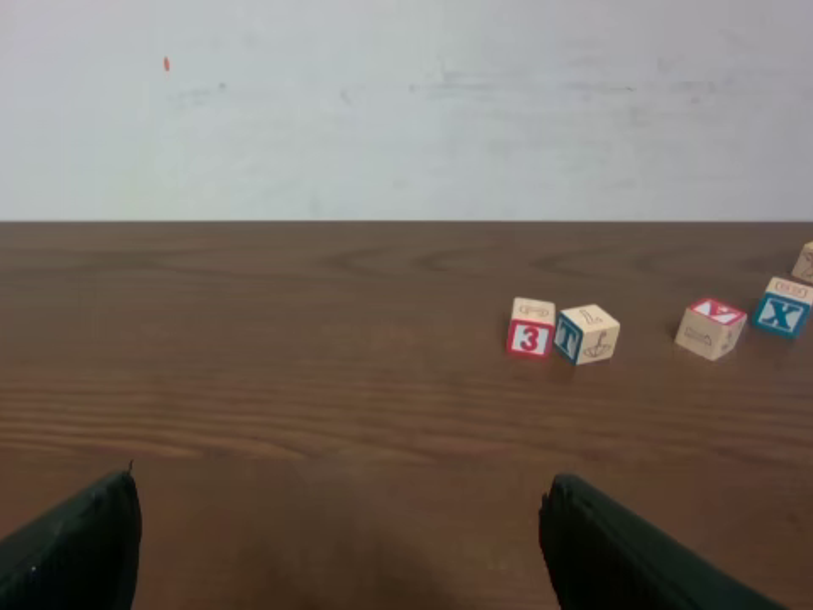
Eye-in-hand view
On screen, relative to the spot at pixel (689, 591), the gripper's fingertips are higher.
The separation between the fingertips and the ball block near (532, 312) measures 0.325 m.
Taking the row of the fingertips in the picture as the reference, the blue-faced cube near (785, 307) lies above it.
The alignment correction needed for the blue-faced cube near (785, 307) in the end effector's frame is 0.326 m right and 0.105 m down.
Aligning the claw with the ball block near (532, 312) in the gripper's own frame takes 0.135 m right and 0.103 m down.
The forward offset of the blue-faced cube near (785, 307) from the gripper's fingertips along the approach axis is 0.290 m.
